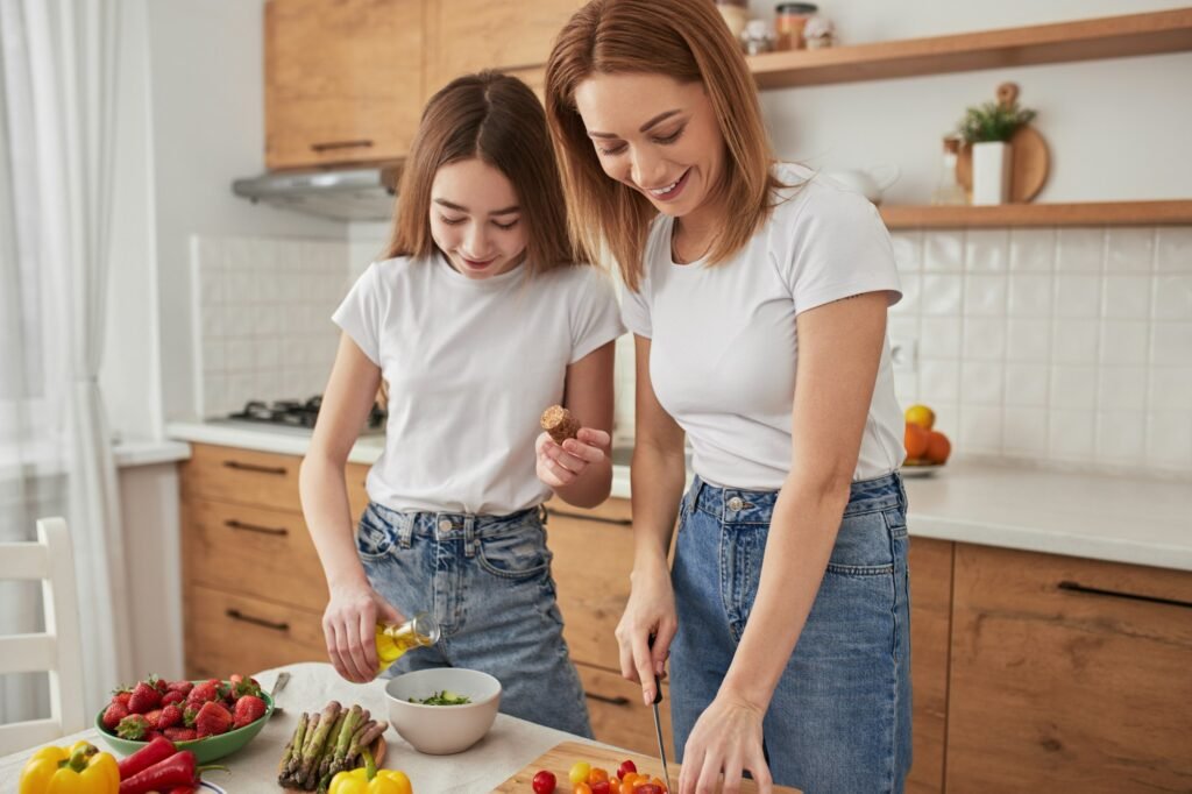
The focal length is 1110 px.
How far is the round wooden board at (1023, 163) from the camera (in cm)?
238.5
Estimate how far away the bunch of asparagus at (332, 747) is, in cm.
111.6
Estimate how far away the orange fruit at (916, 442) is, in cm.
232.6
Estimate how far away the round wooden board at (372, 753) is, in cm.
115.1
